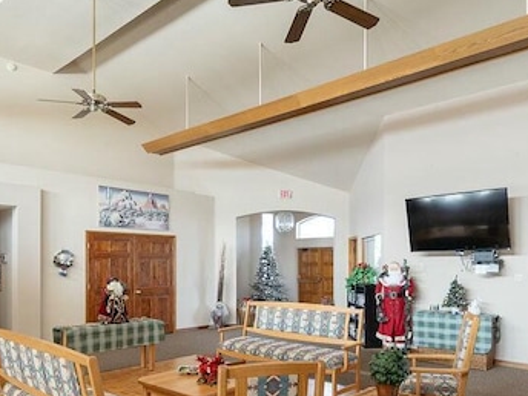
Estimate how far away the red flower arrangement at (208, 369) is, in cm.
362.7
